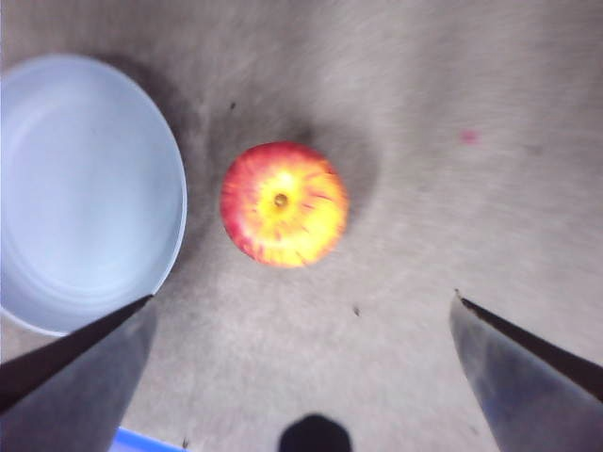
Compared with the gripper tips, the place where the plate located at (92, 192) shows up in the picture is higher.
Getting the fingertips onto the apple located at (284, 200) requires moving 1.3cm to the left, 0.0cm up and 10.8cm forward.
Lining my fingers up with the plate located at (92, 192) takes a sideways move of 16.8cm to the left.
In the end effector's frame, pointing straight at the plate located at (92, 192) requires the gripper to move down.
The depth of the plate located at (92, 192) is 33.3cm.
